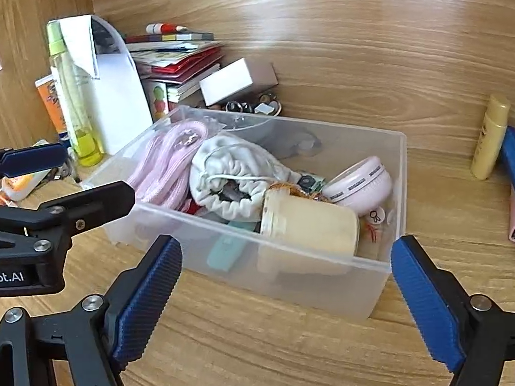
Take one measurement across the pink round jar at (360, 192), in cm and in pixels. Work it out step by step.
Physical size ≈ 4.2 cm
Edge pixels: (346, 170), (372, 211)
Apparent size = √((372 - 346)² + (211 - 170)²) = 49 px
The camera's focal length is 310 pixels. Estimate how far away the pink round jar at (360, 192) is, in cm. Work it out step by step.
Distance = focal length × physical size / apparent size = 310 × 4.2 / 49 = 26.6 cm
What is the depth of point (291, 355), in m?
0.179
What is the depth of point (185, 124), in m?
0.293
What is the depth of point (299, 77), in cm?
39.3
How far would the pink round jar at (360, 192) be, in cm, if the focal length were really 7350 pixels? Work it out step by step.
Distance = focal length × physical size / apparent size = 7350 × 4.2 / 49 = 630.0 cm
